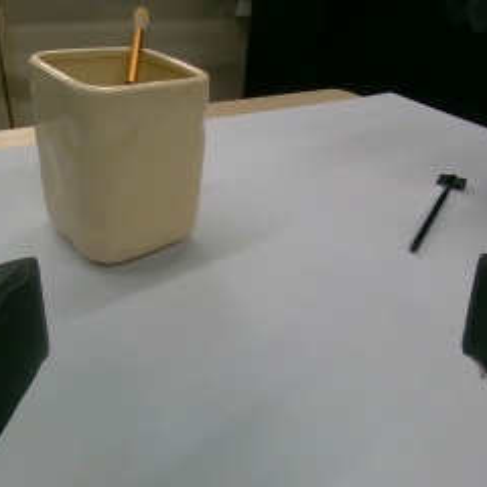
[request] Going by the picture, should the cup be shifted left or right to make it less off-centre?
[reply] right
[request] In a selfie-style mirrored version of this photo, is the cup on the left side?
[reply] no
